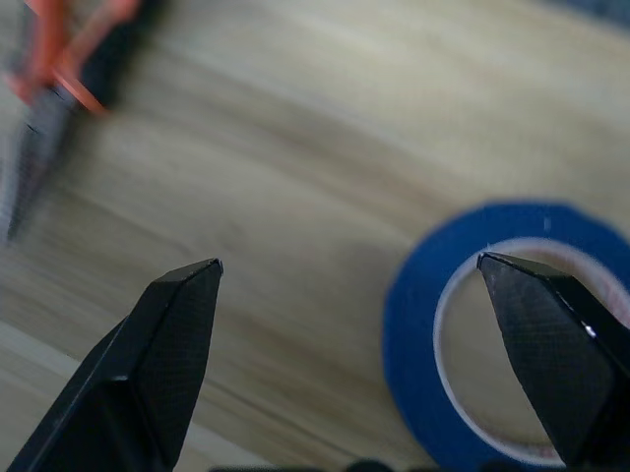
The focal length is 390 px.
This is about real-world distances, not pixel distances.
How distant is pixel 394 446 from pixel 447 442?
0.018 metres

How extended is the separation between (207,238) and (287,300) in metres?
0.039

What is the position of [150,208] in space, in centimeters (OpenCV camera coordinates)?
(-6.2, -1.1, 14.9)

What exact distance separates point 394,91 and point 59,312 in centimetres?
15.8

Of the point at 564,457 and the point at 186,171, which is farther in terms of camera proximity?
the point at 186,171

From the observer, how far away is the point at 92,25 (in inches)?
5.88

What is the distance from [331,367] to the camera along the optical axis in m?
0.140

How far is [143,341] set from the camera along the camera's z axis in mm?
66

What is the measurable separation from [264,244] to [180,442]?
0.273 ft

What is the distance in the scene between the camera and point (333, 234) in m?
0.150

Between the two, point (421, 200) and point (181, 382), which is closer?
point (181, 382)

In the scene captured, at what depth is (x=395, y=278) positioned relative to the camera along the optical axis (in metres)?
0.145

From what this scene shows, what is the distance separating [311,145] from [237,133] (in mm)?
30

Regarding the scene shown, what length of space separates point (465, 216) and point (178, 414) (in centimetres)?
12.1

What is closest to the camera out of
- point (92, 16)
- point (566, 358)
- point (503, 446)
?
point (566, 358)

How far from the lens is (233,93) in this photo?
159mm

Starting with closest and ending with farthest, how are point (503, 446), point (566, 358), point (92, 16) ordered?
point (566, 358), point (503, 446), point (92, 16)

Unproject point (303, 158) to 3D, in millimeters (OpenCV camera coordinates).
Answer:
(-3, -32, 156)

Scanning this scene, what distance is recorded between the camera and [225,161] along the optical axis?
0.505 feet

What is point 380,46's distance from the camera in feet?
0.544

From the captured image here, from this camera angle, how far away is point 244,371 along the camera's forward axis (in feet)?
0.461

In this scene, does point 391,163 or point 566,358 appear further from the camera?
point 391,163

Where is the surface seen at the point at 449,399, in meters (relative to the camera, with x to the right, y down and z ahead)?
(0.048, 0.056, 0.133)
